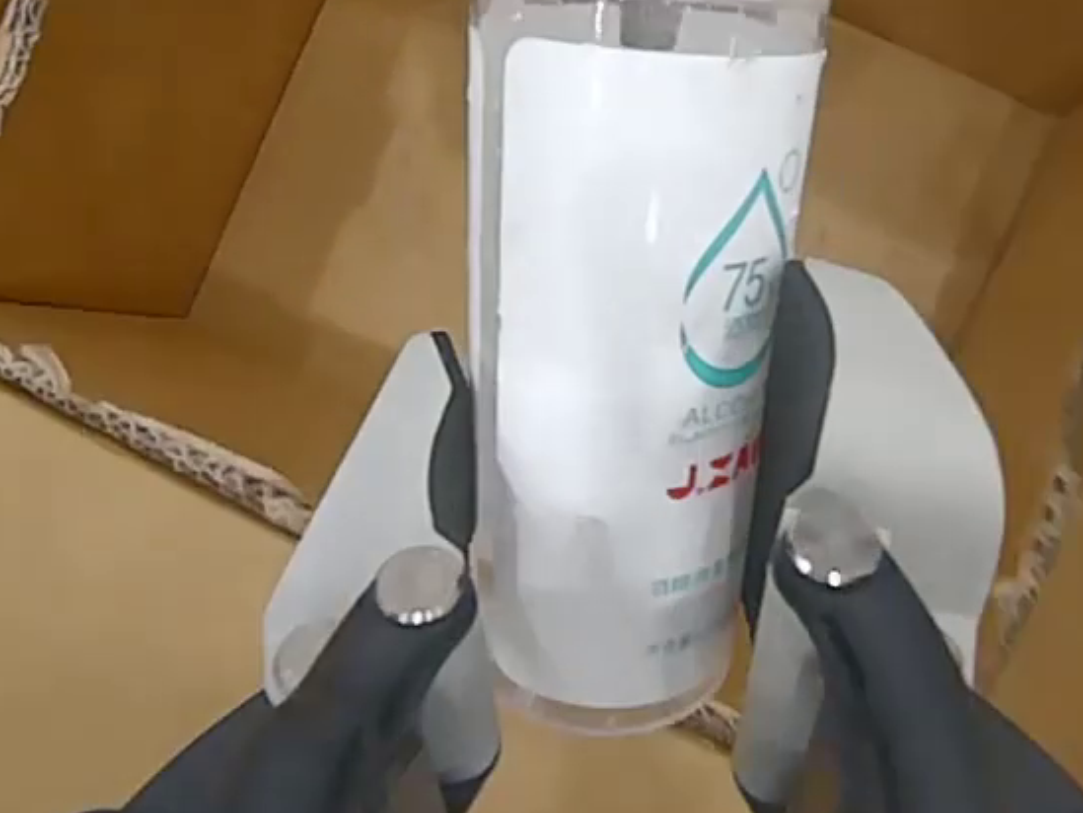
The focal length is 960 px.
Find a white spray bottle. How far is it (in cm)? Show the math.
Position in the image: (644, 56)
Opposite edges: (471, 64), (814, 99)
Size in pixels = sqrt((814 - 471)^2 + (99 - 64)^2) = 345 px
True size ≈ 3.5 cm
Depth = focal length * true size / size in pixels = 960 * 3.5 / 345 = 9.7 cm
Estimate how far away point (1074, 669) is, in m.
0.228
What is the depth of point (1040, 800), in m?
0.073
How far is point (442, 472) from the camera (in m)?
0.103
